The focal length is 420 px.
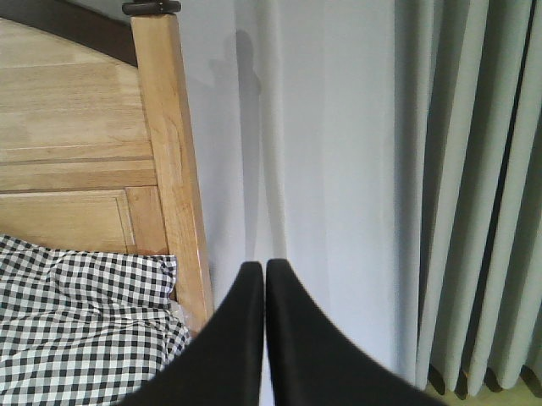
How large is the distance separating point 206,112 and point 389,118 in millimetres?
355

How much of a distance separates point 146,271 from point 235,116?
346 mm

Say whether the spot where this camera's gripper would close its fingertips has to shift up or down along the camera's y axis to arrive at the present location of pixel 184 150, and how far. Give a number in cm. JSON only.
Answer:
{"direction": "up", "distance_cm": 9.0}

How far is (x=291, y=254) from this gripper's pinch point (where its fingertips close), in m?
0.88

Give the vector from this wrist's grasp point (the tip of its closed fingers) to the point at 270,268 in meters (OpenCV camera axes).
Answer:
(0.002, -0.008, -0.012)

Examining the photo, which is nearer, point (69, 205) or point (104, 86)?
point (104, 86)

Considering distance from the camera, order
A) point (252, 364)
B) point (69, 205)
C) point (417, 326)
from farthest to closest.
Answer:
point (417, 326) → point (69, 205) → point (252, 364)

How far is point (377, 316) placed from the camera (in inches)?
41.80

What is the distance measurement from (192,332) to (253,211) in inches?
10.62

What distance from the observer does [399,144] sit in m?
0.89

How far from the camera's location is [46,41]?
681 mm

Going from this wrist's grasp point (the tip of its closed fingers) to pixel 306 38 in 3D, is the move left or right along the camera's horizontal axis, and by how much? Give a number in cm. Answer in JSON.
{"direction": "right", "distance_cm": 7.9}

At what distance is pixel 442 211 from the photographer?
0.94 m

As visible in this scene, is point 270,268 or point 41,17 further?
point 41,17

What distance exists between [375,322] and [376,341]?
6.3cm

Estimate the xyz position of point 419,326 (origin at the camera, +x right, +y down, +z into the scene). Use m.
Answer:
(0.400, 0.362, 1.081)

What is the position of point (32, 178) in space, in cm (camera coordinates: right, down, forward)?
(-41.4, -1.1, 76.4)

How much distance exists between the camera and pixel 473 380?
47.13 inches

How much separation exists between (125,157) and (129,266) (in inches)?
7.98

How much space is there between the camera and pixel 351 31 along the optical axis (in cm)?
76.9

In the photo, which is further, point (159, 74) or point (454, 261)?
point (454, 261)

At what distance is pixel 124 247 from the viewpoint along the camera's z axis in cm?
80.8

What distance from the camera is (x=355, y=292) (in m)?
1.03

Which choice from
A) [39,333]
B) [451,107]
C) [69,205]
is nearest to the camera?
[39,333]

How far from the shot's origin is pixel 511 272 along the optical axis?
1090mm

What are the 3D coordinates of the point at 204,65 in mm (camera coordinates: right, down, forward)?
(-111, -230, 810)

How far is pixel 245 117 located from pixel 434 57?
1.297 ft
